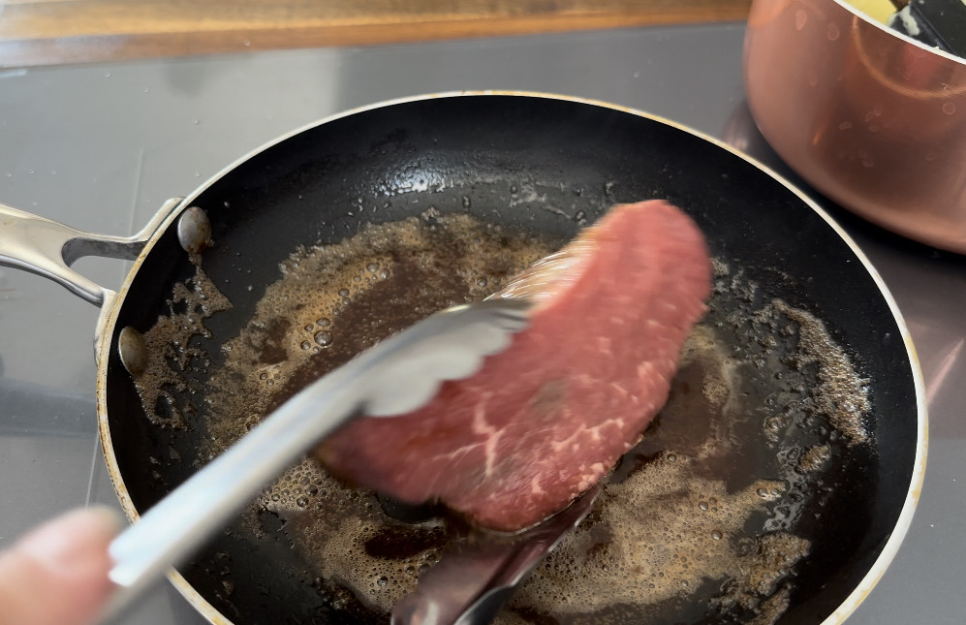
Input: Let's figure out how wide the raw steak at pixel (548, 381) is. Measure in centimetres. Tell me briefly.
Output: roughly 7 cm
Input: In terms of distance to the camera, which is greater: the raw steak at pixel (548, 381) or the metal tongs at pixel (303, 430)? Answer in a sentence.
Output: I think the raw steak.
